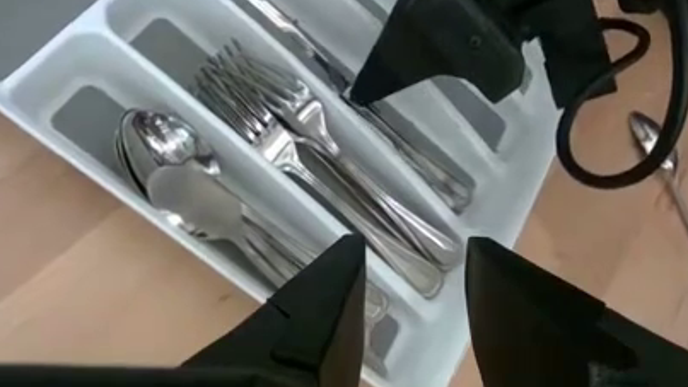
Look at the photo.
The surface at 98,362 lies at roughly 280 mm from the camera.
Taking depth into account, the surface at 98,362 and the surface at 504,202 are 261 mm apart.
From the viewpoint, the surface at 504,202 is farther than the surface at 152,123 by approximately 100 mm.
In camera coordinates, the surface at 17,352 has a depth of 267 mm.
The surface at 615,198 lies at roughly 461 mm from the camera.
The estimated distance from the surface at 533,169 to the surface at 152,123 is 246 mm.
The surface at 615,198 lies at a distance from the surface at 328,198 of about 272 mm.
